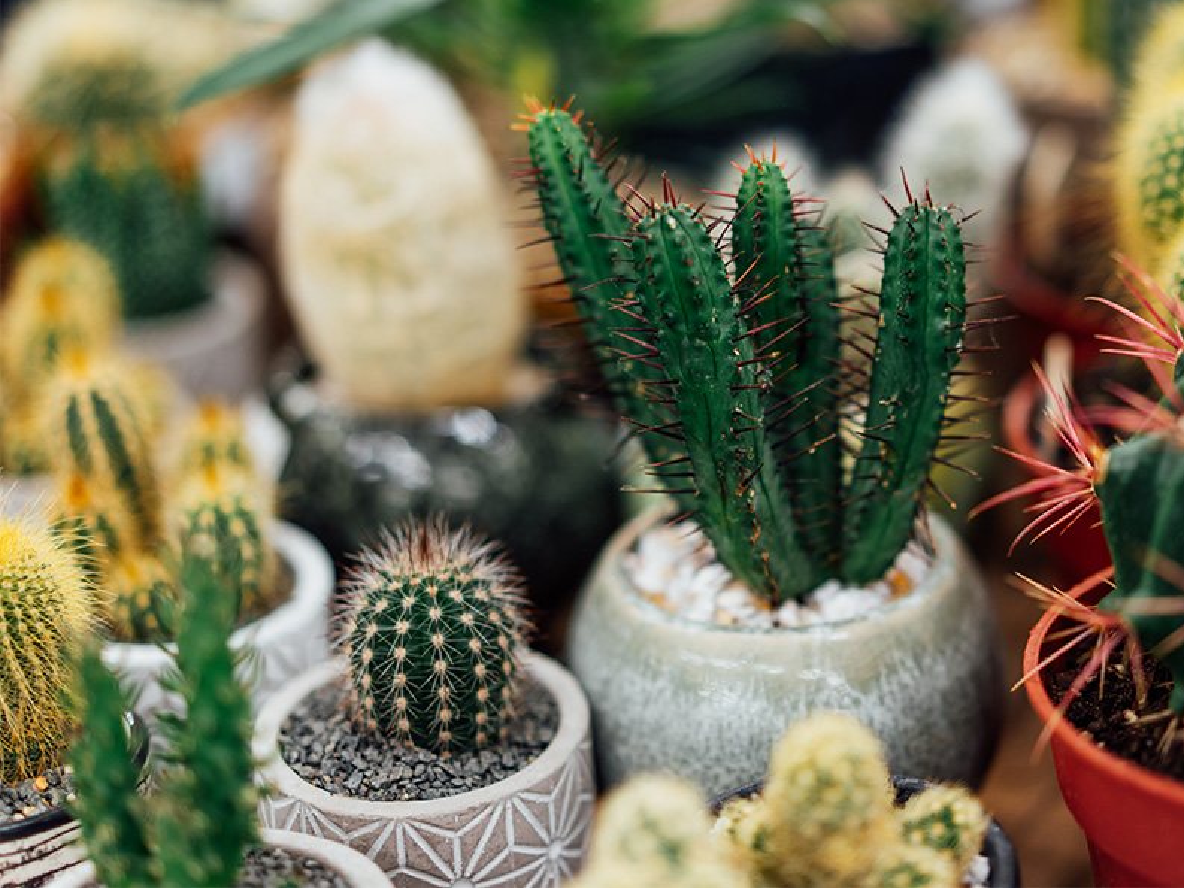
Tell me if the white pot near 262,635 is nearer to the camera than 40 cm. no
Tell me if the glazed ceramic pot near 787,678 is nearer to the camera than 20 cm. no
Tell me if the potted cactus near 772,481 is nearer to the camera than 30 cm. no
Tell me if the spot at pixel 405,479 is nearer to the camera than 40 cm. no
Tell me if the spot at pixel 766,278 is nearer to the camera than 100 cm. yes
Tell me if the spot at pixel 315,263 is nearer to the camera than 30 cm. no
